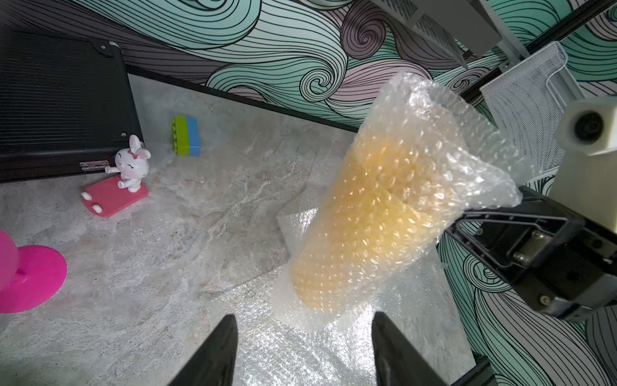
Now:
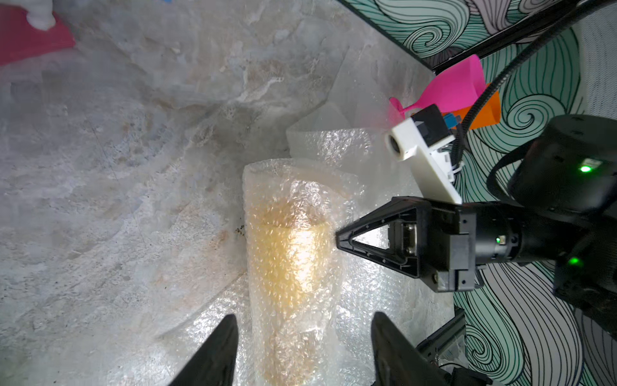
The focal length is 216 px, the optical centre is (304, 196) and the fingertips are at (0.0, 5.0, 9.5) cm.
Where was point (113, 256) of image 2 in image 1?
[163, 321]
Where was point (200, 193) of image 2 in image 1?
[218, 270]
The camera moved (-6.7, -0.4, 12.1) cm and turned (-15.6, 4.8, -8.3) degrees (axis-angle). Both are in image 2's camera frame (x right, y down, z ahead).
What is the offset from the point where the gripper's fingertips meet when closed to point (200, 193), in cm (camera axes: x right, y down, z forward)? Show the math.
Same point in image 1: (218, 270)
Lens distortion: small
With the camera's turn undone = (218, 270) rotated by (15.6, -4.8, 8.3) degrees = (195, 196)
Shift in x = 195 - 200 = -5 px, too small to triangulate
Depth ~ 25.9 cm
Right of the camera = (x - centre x) * depth / focal length = (200 - 304) * 25.9 / 216 = -12.5 cm
Down from the camera = (y - centre y) * depth / focal length = (193 - 196) * 25.9 / 216 = -0.4 cm
From the fingertips = (right, down, depth) - fingertips = (-12.5, -0.4, 25.9) - (0.0, 5.0, 9.5) = (-12.5, -5.4, 16.4) cm
Would the fingertips close on that exact spot? no
